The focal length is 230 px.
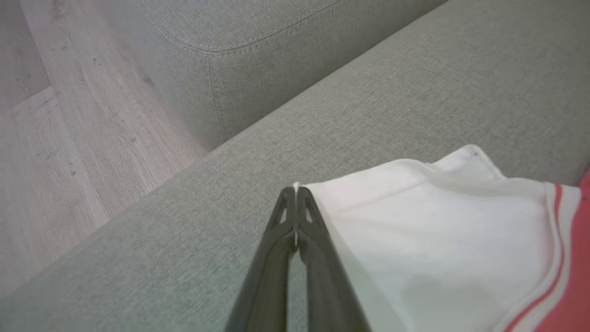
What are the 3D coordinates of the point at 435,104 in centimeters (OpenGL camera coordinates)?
(10.4, 5.2, -16.3)

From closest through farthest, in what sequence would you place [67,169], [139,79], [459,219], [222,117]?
[459,219] → [222,117] → [67,169] → [139,79]

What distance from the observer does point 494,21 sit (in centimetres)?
20.7

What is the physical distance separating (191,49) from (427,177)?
26.0 cm

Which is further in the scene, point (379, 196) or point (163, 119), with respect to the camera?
point (163, 119)

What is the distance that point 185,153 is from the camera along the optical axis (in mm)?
547

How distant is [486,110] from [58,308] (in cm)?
30.6

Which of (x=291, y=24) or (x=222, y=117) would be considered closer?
(x=291, y=24)

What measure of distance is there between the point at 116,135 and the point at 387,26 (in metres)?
0.651

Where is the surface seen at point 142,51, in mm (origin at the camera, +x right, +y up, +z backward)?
(-211, 172, -303)

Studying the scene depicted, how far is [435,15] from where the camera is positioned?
227 millimetres

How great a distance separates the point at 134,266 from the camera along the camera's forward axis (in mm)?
130

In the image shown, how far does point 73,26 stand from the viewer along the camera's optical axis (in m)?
0.709

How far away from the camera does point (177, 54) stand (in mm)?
248

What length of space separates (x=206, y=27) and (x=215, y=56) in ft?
0.104

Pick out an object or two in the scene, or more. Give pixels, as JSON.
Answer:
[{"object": "white sleeve", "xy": [438, 240]}]

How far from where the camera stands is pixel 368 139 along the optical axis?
15.5 cm

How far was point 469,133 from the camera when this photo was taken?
149 millimetres
